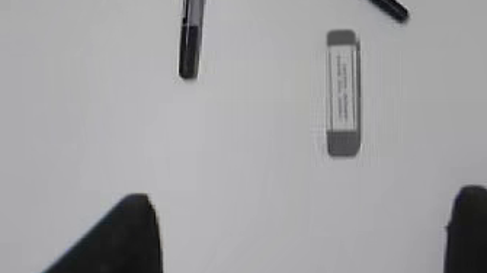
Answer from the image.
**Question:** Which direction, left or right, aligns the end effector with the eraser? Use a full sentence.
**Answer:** The lateral correction needed for the eraser is to the right.

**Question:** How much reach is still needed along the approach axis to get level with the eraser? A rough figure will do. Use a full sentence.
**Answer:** In the pointing direction, the distance still to close between the jaws and the eraser is 23 centimetres.

